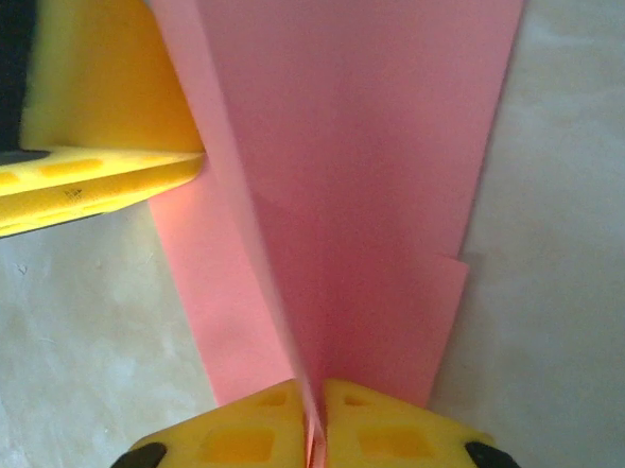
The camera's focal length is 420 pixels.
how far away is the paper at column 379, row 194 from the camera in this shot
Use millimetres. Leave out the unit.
92
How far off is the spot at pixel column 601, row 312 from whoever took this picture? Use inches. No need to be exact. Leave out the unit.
3
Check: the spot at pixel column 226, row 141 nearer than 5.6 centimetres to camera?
No.
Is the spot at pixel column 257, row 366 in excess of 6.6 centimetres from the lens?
Yes.
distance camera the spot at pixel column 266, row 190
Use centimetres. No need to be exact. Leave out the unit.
11
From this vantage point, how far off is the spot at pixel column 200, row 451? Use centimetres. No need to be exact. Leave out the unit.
6
